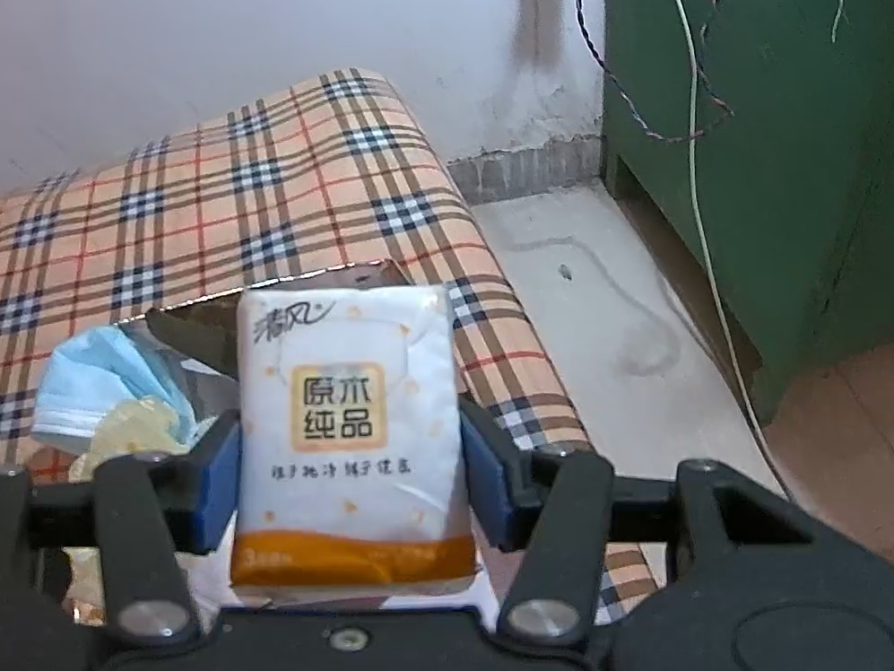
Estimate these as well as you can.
Determine the physical width of the white tissue pack. (in mm) 43
please estimate depth for the white tissue pack
(in mm) 126
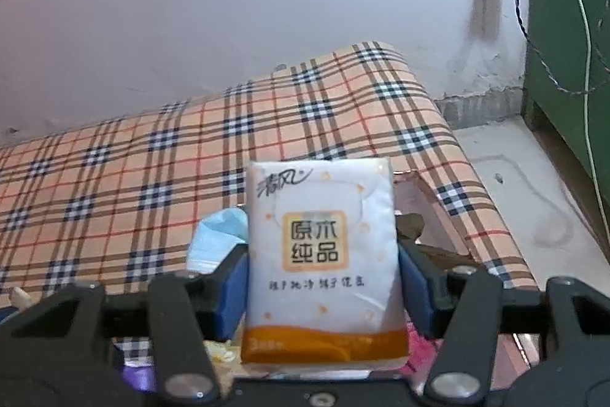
please estimate depth for the white tissue pack
(in mm) 126
